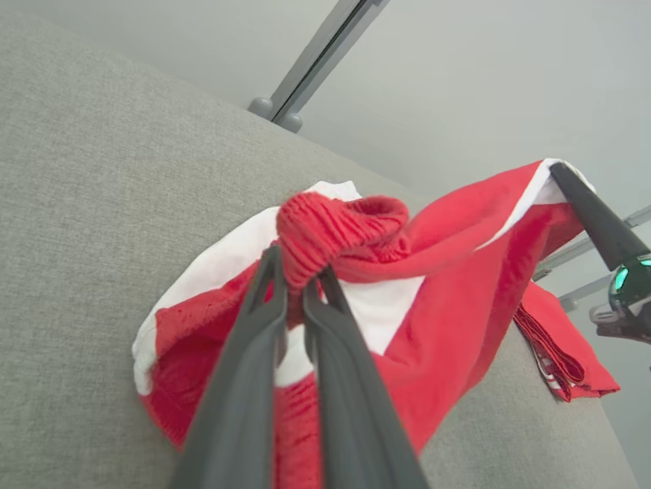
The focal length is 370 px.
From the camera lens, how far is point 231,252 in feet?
0.771

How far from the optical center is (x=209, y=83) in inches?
24.25

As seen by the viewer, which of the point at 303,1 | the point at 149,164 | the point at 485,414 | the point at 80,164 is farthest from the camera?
the point at 303,1

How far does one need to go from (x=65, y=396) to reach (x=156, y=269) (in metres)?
0.075

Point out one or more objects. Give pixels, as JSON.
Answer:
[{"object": "gathered red waistband", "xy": [335, 228]}]

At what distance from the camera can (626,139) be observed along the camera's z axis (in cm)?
86.0

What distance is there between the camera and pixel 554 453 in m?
0.372

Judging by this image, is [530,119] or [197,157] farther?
[530,119]

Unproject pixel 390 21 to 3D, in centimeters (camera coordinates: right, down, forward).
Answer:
(10.6, -36.4, 58.6)

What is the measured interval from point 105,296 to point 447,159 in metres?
0.812

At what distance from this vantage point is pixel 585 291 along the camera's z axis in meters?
1.204

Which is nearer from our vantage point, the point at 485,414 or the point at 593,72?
the point at 485,414

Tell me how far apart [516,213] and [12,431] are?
273 millimetres

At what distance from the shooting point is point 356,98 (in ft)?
2.279

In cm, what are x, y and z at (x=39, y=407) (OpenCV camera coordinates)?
(-11.6, 6.7, 14.1)

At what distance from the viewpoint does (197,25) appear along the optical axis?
1.771ft

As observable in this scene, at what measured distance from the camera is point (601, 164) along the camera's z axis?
92.2 centimetres

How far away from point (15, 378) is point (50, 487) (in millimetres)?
45
